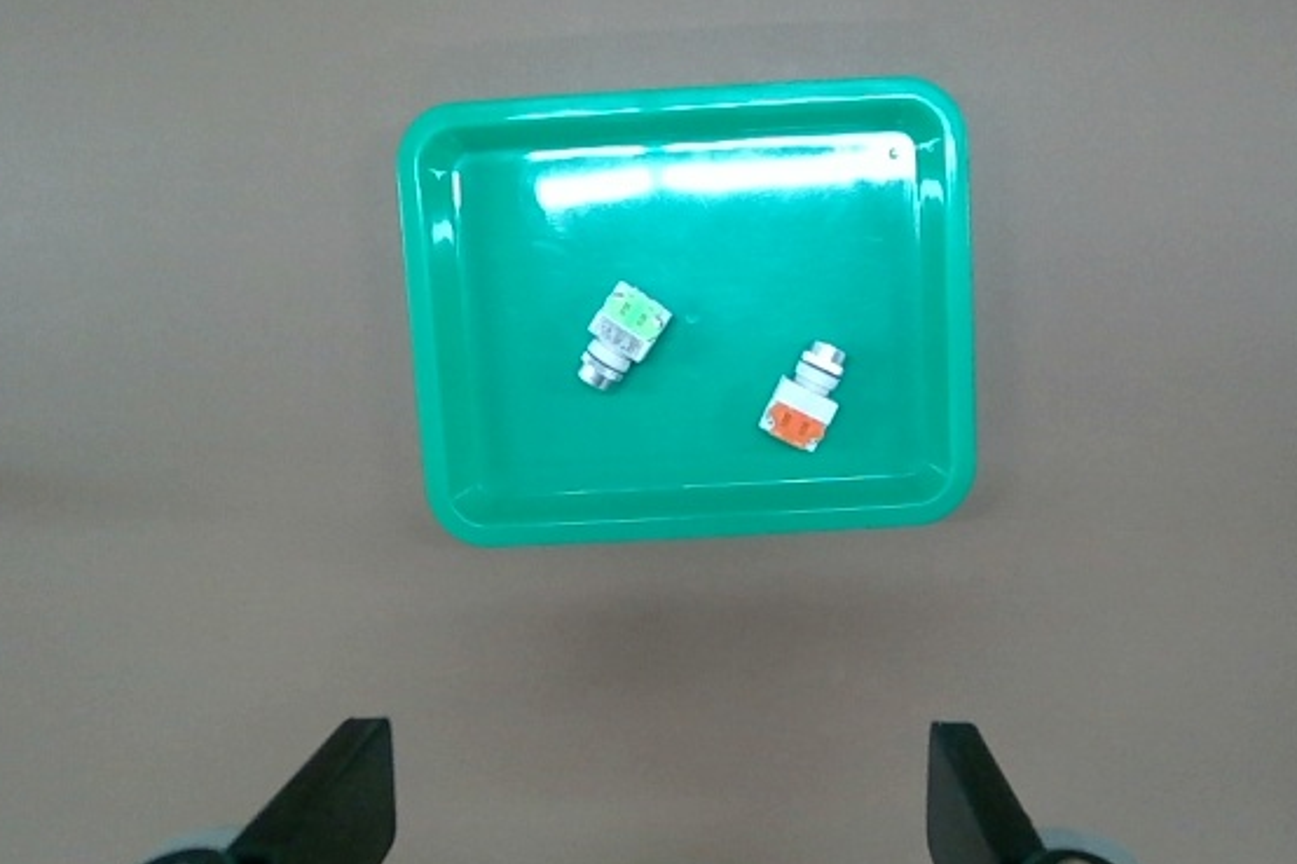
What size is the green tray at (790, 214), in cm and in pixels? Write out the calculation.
Physical size ≈ 32.8 cm
Edge pixels: (413, 328), (970, 297)
Size in pixels = √((970 - 413)² + (328 - 297)²) = 558 px
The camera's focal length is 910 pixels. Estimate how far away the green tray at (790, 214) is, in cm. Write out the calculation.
Depth = focal length × physical size / size in pixels = 910 × 32.8 / 558 = 53.5 cm
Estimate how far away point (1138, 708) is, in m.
0.59
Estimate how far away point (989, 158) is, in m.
0.55
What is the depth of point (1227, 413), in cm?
56.6
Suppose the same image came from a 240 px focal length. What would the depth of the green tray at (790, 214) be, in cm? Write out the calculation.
Depth = focal length × physical size / size in pixels = 240 × 32.8 / 558 = 14.1 cm
